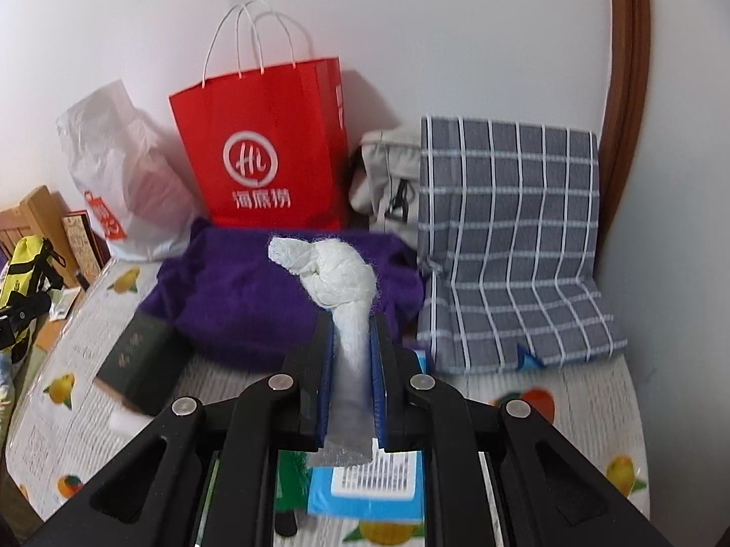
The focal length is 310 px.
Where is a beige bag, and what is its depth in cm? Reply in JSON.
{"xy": [382, 191], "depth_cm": 44.2}
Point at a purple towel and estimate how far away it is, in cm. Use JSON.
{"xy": [242, 308], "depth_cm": 40.1}
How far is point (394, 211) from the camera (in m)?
0.435
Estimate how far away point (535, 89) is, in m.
0.403
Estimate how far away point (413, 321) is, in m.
0.355
